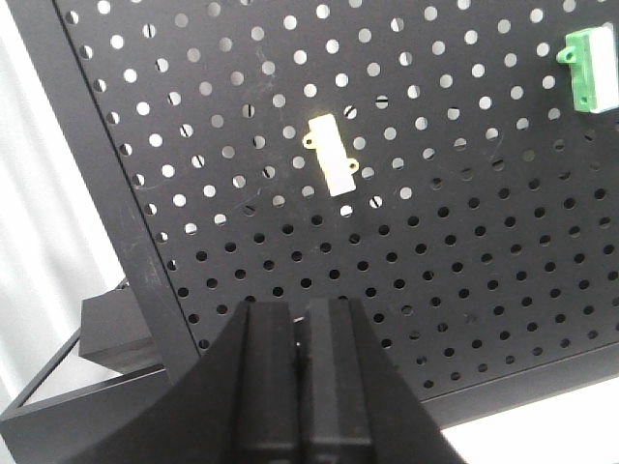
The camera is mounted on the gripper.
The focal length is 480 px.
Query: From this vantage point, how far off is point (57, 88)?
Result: Estimated at 217 mm.
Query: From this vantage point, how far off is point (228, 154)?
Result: Estimated at 230 mm.
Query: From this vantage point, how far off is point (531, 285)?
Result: Estimated at 251 mm.
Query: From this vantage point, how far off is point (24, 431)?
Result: Estimated at 293 mm.
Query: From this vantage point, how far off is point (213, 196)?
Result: Estimated at 232 mm.
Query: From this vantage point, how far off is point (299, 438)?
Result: Estimated at 73 mm.
